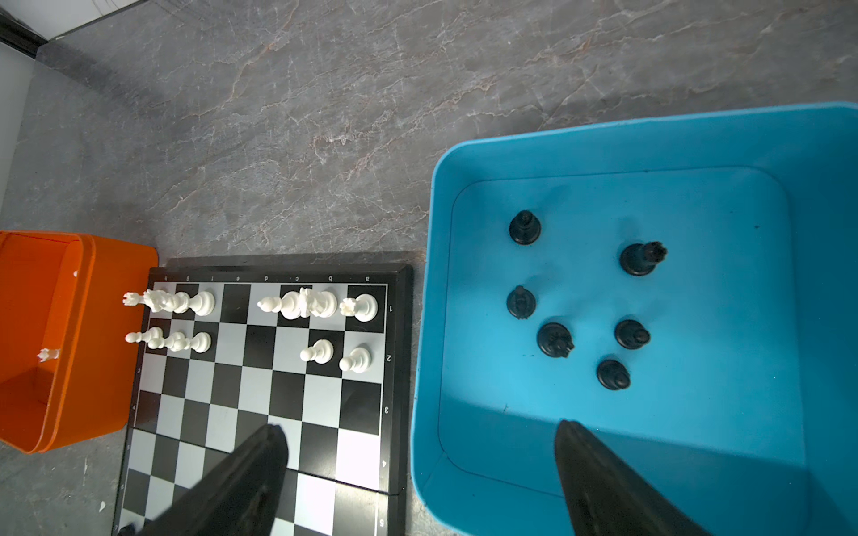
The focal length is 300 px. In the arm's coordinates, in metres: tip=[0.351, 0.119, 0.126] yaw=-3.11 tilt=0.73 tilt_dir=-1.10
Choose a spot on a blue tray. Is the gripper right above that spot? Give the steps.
Blue tray: pixel (731, 421)
Where the gripper would land: (475, 377)
Offset right in the picture ≈ 0.131 m
Offset up in the picture ≈ -0.015 m
Picture right, in the arm's axes = (cos(yaw), sin(yaw)) = (cos(-3.11), sin(-3.11)) = (-1.000, -0.032)
Picture up, in the arm's axes = (-sin(yaw), cos(yaw)) = (0.032, -1.000)
Move = offset right · picture right + offset up · picture up = 0.131 · (-1.000, -0.032) + (-0.015) · (0.032, -1.000) = (-0.131, 0.011) m
New position = tip + move = (0.351, 0.119) + (-0.131, 0.011) = (0.220, 0.130) m
Length of the move = √((-0.131)² + 0.011²) = 0.131 m
Lined up (within 0.02 m)? 0.131 ≥ 0.02, so no
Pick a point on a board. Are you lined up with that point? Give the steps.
Board: pixel (203, 399)
Where the gripper would land: (475, 377)
Offset right in the picture ≈ -0.227 m
Offset up in the picture ≈ -0.025 m
Picture right, in the arm's axes = (cos(yaw), sin(yaw)) = (cos(-3.11), sin(-3.11)) = (-1.000, -0.032)
Picture up, in the arm's axes = (-sin(yaw), cos(yaw)) = (0.032, -1.000)
Move = offset right · picture right + offset up · picture up = -0.227 · (-1.000, -0.032) + (-0.025) · (0.032, -1.000) = (0.226, 0.032) m
New position = tip + move = (0.351, 0.119) + (0.226, 0.032) = (0.577, 0.151) m
Length of the move = √(0.226² + 0.032²) = 0.228 m
Lined up (within 0.02 m)? 0.228 ≥ 0.02, so no
